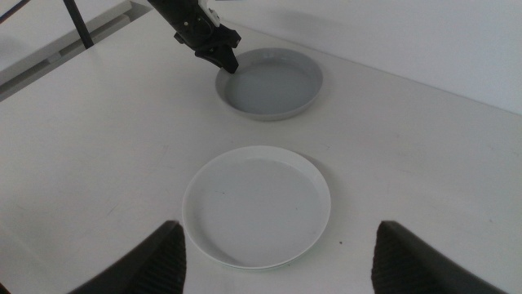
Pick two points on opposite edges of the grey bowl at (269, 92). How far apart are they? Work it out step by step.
True size: about 18.1 cm
Edge pixels: (215, 84), (321, 84)
Size in pixels = 321 - 215 = 106 px
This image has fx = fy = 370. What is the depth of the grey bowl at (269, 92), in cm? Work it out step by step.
Depth = focal length * true size / size in pixels = 370 * 18.1 / 106 = 63.2 cm
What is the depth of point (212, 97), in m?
0.633
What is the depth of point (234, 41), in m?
0.576
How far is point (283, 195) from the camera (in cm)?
48.3
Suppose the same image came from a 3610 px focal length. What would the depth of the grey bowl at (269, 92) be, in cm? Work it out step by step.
Depth = focal length * true size / size in pixels = 3610 * 18.1 / 106 = 616.4 cm
